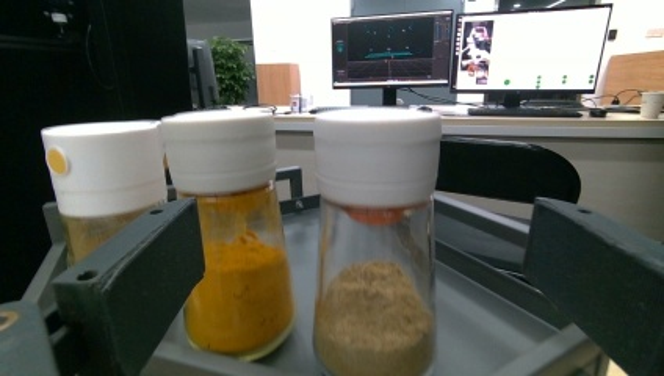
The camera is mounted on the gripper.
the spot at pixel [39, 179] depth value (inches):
47.8
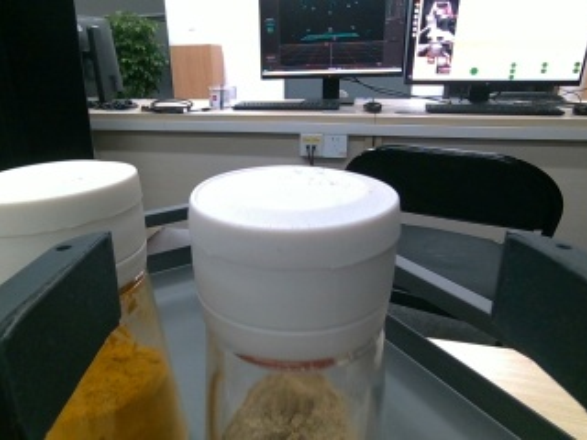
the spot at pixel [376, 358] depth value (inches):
5.0
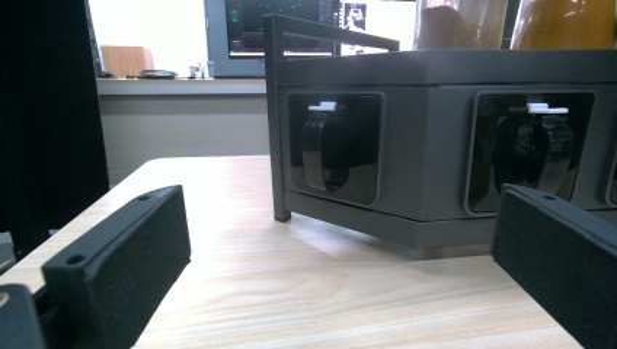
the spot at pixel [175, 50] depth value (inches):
135.7
